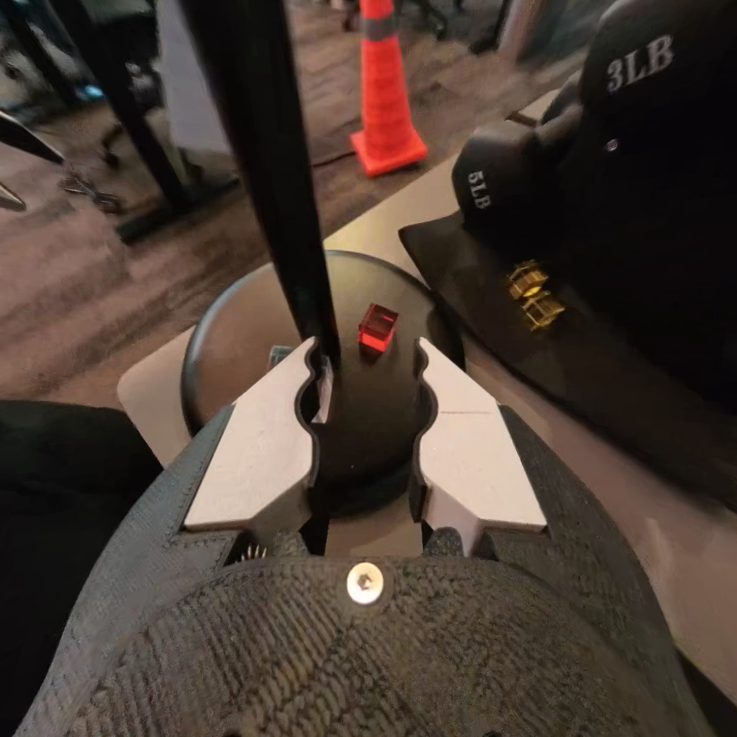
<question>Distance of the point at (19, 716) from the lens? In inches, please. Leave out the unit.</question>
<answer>5.5</answer>
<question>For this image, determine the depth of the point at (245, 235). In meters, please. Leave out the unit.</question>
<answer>1.285</answer>
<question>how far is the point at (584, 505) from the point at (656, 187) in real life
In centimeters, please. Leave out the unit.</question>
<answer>26.5</answer>
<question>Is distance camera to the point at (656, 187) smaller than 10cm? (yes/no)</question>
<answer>no</answer>
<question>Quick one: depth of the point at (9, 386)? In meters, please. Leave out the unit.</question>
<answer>0.990</answer>
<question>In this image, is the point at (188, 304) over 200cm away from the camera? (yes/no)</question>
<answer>no</answer>
